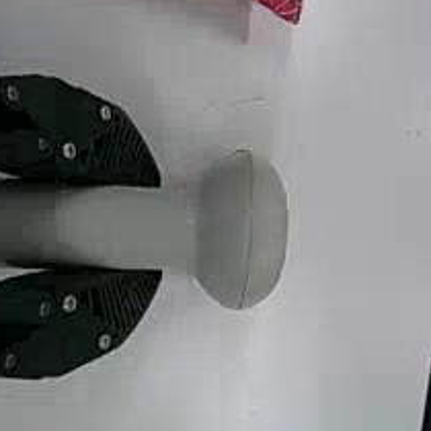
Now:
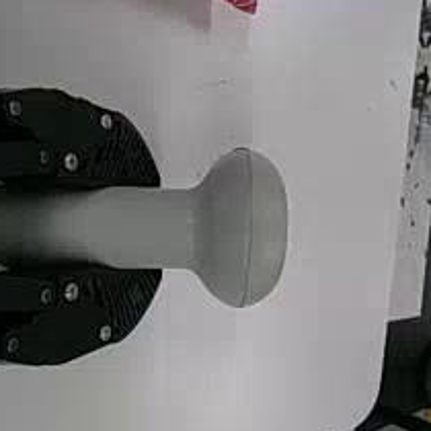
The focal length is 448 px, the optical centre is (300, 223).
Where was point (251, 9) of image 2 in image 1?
[294, 18]
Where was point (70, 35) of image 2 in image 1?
[88, 40]
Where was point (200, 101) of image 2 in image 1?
[231, 118]
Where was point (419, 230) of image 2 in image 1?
out of view
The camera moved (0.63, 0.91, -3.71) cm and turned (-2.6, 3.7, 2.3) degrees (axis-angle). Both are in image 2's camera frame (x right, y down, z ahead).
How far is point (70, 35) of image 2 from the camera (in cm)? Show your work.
Same point in image 1: (88, 40)
Lens distortion: small
Corrected for the turn = (88, 40) rotated by (2.6, -3.7, -2.3) degrees = (39, 19)
Disparity in x = 39 - 70 = -31 px
Pixels from centre = 39 - 300 = -261 px
Depth = (focal length · move right - pixels from centre · move ahead) / disparity = (448 · 0.63 - (-261) · (-3.71)) / (-31) = (282.24 - 968.31) / (-31) = -686.07 / (-31) = 22.1 cm
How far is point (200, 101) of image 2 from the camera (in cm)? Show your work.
Same point in image 1: (231, 118)
Lens distortion: small
Corrected for the turn = (231, 118) rotated by (2.6, -3.7, -2.3) degrees = (195, 98)
Disparity in x = 195 - 200 = -5 px, too small to triangulate
Estimated depth ≈ 27.2 cm
